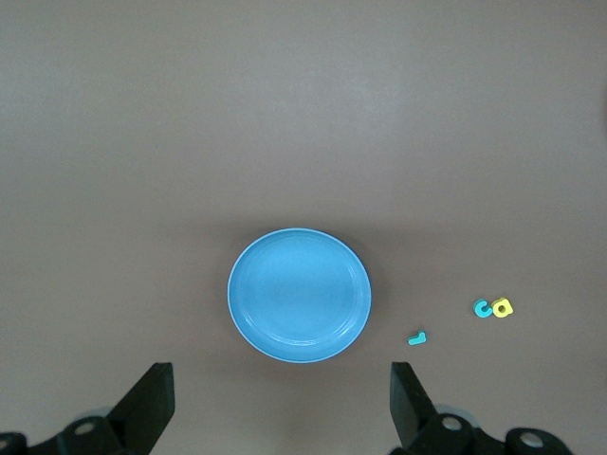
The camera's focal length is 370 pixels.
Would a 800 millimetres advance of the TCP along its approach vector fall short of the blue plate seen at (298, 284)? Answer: no
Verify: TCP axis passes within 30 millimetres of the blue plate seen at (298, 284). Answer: no
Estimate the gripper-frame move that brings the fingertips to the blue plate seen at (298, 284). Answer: 2 millimetres left; 44 millimetres down; 354 millimetres forward
